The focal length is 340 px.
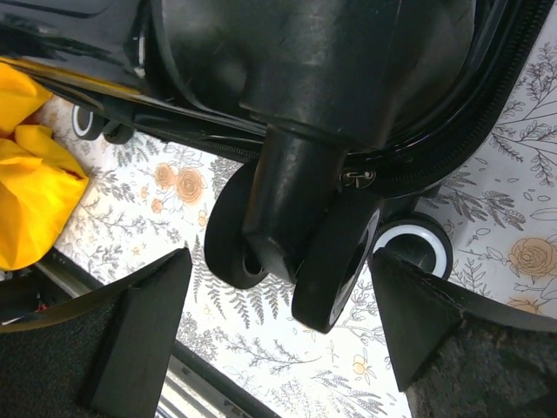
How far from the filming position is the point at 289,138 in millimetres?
92

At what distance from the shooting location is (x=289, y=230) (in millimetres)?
99

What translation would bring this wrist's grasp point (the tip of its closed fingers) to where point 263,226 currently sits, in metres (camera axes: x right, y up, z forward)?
(-0.004, 0.014, -0.050)

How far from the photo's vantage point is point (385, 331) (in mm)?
128

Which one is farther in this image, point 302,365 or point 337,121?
point 302,365

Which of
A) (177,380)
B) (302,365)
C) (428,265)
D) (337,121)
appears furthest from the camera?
(177,380)

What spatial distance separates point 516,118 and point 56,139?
56.7 cm

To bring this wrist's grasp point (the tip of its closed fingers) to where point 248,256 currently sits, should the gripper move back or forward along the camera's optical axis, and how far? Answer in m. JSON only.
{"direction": "back", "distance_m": 0.024}

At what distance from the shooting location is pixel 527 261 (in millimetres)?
231

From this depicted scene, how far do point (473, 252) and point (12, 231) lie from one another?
1.905 ft

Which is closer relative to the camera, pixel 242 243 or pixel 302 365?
pixel 242 243

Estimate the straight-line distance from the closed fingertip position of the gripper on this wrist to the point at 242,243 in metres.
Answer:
0.034

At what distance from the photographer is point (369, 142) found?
0.086 m

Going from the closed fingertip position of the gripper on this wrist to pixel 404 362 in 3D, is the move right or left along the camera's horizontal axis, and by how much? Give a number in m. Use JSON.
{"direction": "right", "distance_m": 0.041}

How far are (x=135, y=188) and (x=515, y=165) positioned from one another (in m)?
0.395

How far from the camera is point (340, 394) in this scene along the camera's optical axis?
30.5 centimetres

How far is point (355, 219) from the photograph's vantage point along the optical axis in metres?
0.105

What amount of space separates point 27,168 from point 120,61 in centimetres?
46.3

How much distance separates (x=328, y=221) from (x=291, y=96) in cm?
4.0

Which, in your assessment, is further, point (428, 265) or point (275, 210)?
point (428, 265)

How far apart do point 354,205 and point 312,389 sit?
0.272 m

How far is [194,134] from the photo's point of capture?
0.684 ft

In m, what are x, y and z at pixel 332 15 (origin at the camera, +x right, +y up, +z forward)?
(0.012, 0.043, 0.075)

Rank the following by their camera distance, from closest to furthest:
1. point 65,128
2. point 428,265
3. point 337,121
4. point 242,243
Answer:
1. point 337,121
2. point 242,243
3. point 428,265
4. point 65,128

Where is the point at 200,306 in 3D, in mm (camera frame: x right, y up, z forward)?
(-89, -110, 383)

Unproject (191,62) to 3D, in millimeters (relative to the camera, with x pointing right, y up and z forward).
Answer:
(-24, 40, 93)

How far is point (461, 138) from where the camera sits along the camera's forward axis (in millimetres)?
143
